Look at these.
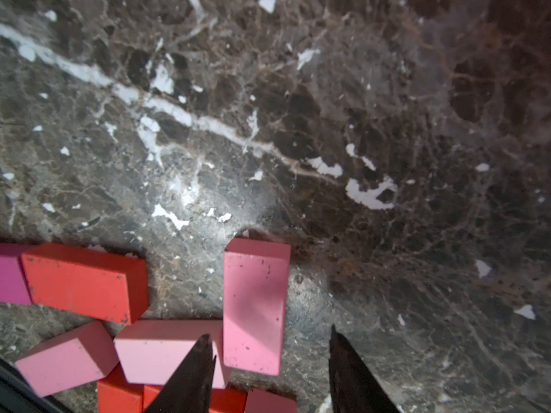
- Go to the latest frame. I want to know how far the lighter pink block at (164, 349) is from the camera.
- 119 mm
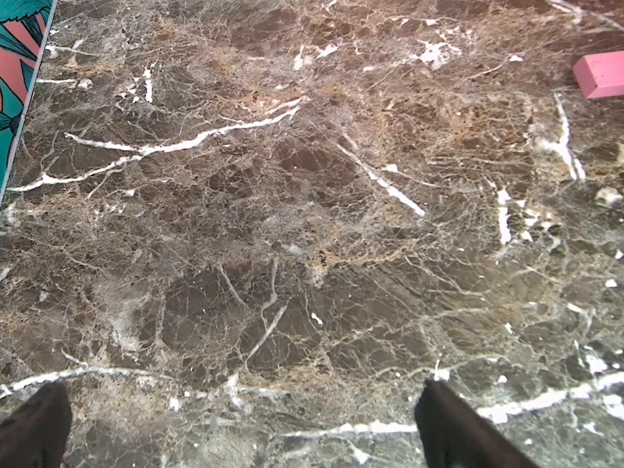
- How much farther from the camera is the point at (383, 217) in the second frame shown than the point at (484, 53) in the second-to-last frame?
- 213 mm
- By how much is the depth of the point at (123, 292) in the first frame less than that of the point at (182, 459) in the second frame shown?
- 135 mm
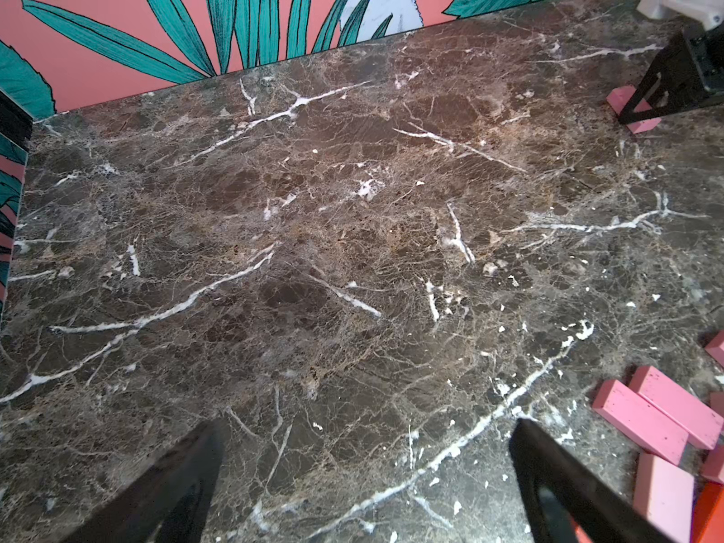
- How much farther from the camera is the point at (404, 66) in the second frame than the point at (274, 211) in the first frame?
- 227 mm
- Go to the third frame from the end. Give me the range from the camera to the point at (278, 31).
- 90 mm
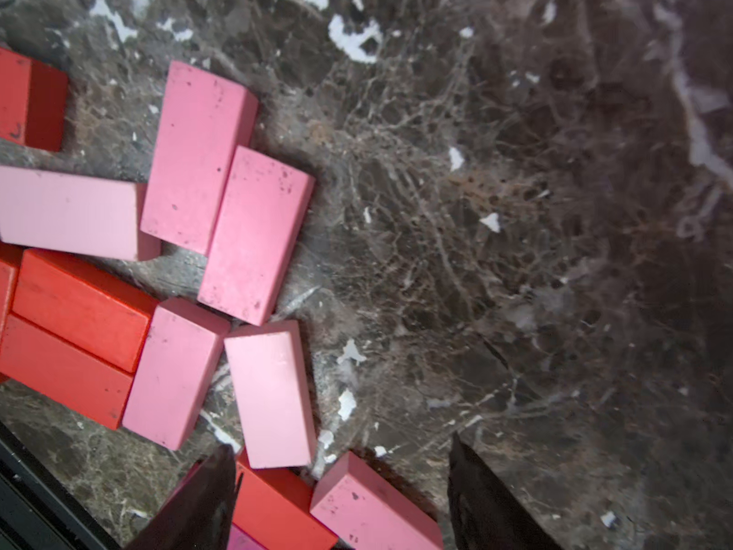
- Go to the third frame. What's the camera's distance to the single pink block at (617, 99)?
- 382 mm
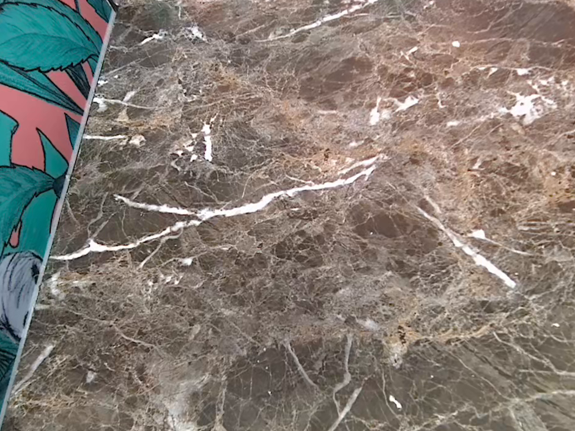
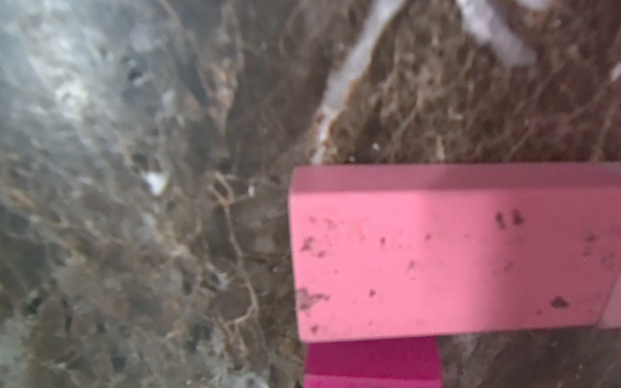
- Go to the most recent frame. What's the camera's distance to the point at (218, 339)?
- 88 mm
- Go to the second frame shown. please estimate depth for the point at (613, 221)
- 299 mm
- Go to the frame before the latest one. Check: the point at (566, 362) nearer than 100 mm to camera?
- no
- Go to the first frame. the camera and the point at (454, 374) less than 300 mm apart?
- yes
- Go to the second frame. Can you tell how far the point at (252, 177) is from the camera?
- 305 mm
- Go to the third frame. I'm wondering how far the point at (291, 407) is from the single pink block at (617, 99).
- 516 mm
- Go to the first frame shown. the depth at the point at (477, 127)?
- 89 mm
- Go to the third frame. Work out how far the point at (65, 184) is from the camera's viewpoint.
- 372 mm
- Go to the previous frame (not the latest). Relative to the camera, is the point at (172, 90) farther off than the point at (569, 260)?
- yes
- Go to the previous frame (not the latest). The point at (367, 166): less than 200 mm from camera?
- no
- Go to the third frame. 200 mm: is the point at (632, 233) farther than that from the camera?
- yes
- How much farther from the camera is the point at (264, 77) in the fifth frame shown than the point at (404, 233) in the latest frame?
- 344 mm
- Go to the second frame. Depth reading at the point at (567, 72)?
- 333 mm
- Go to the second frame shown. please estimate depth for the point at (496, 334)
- 276 mm
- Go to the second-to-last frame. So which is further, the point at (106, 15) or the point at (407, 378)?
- the point at (106, 15)
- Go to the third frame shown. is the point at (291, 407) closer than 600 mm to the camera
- yes
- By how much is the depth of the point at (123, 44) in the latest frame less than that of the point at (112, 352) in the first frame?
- 74 mm
